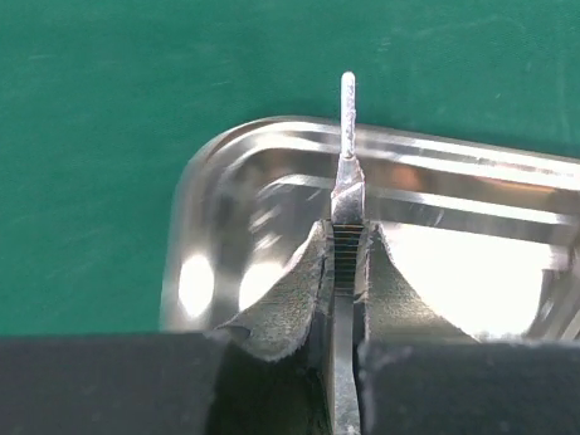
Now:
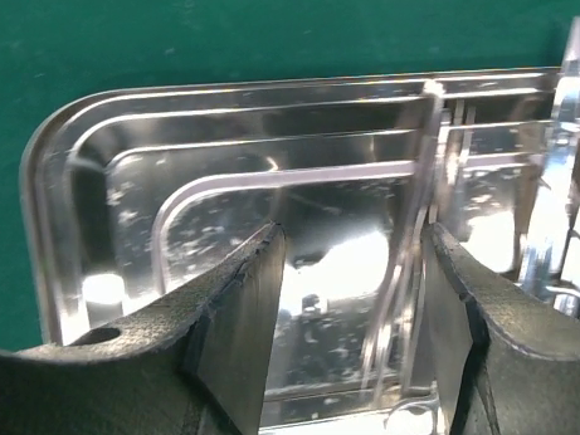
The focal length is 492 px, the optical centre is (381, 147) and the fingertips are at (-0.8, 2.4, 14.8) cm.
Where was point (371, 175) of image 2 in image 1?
[527, 260]
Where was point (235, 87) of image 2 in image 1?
[408, 137]
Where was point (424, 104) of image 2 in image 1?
out of view
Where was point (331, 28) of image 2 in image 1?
[522, 97]
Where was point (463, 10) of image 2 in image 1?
out of view
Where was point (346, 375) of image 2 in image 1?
out of view
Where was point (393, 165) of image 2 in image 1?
[552, 255]
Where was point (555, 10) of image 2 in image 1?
out of view
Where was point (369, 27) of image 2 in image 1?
[561, 104]
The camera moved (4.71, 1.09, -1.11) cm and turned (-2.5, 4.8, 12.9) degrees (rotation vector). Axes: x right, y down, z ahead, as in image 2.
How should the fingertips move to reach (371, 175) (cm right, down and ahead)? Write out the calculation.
Match in image 1: (527, 260)
Lens distortion: small
With the camera's turn undone = (527, 260) rotated by (2.5, -4.8, -12.9) degrees = (501, 206)
Shift in x = 501 - 371 = 130 px
Pixels from centre = 501 - 381 = 120 px
Depth = (focal length * move right - pixels from centre * move ahead) / shift = (492 * 4.71 - 120 * (-1.11)) / 130 = (2317.32 - (-133.2)) / 130 = 2450.52 / 130 = 18.9 cm
Right of the camera = (x - centre x) * depth / focal length = (371 - 381) * 18.9 / 492 = -0.4 cm
Down from the camera = (y - centre y) * depth / focal length = (175 - 147) * 18.9 / 492 = 1.1 cm
From the fingertips = (right, down, depth) - fingertips = (-0.4, 1.1, 18.9) - (-0.8, 2.4, 14.8) = (0.4, -1.3, 4.1) cm
Is that point where the fingertips would close? no
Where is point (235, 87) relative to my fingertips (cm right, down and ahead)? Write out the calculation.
Match in image 1: (408, 137)
Lens distortion: small
With the camera's turn undone = (408, 137) rotated by (2.5, -4.8, -12.9) degrees = (362, 115)
Shift in x = 362 - 235 = 127 px
Pixels from centre = 362 - 381 = -19 px
Depth = (focal length * move right - pixels from centre * move ahead) / shift = (492 * 4.71 - (-19) * (-1.11)) / 127 = (2317.32 - 21.09) / 127 = 2296.23 / 127 = 18.1 cm
Right of the camera = (x - centre x) * depth / focal length = (235 - 381) * 18.1 / 492 = -5.4 cm
Down from the camera = (y - centre y) * depth / focal length = (87 - 147) * 18.1 / 492 = -2.2 cm
From the fingertips = (right, down, depth) - fingertips = (-5.4, -2.2, 18.1) - (-0.8, 2.4, 14.8) = (-4.6, -4.6, 3.3) cm
Is that point where the fingertips would close? no
